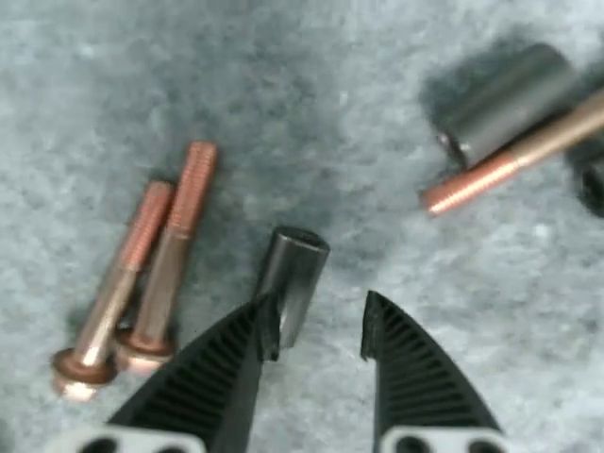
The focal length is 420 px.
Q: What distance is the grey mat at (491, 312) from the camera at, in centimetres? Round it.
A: Roughly 13 centimetres from the viewpoint.
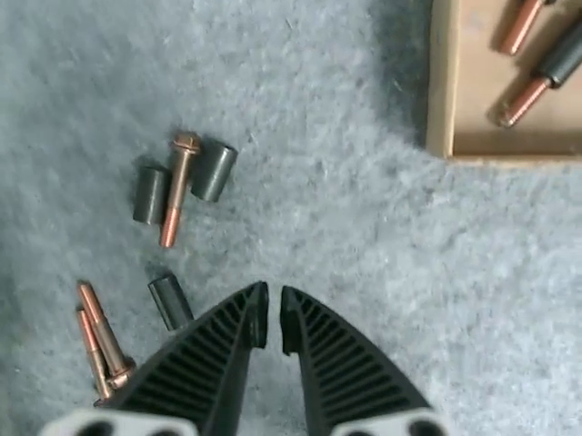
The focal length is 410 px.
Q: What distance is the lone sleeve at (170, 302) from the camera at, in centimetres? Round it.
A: Roughly 27 centimetres from the viewpoint.
